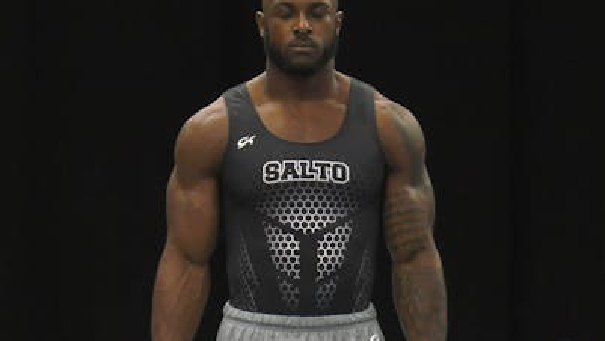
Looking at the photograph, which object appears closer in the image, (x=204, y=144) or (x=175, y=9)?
(x=204, y=144)

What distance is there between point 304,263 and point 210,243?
0.29m

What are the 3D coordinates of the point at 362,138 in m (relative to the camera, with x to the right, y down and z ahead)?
(0.14, -0.07, 9.21)

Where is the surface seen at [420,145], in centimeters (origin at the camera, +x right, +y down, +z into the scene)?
(27, -6, 932)

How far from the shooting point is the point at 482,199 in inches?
784

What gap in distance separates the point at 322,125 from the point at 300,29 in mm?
279

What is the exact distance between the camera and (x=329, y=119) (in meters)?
9.25

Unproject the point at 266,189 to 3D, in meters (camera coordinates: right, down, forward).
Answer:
(-0.08, 0.04, 9.08)

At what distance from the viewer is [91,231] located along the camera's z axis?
19.1m

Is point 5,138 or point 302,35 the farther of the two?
point 5,138

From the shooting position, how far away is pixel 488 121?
65.3 feet

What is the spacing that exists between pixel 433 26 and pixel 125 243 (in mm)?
1901

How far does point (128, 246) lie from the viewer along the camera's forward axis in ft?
63.0

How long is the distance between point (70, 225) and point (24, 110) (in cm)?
64

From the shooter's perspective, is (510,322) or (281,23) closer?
(281,23)

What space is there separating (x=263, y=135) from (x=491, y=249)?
10.9 m

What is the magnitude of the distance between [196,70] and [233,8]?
0.37 meters

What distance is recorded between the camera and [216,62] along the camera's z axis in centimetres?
1912

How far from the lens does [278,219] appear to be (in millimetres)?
9101

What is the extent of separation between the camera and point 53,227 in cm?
1889

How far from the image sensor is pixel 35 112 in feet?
61.5
